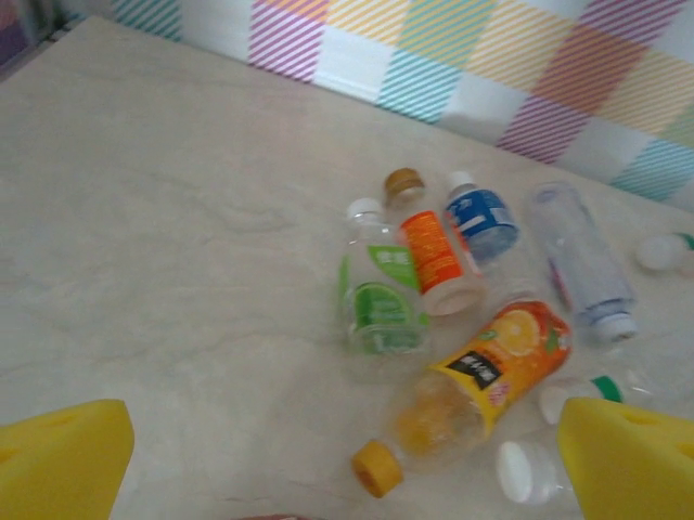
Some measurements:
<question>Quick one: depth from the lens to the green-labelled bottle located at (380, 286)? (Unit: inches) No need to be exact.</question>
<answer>13in</answer>
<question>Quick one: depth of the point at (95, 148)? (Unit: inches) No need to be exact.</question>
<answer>16in</answer>
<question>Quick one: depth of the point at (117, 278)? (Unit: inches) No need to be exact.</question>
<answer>13in</answer>
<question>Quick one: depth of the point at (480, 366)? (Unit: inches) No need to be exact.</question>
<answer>12in</answer>
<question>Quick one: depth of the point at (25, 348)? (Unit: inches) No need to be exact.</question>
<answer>11in</answer>
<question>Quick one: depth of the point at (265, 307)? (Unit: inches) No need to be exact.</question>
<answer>14in</answer>
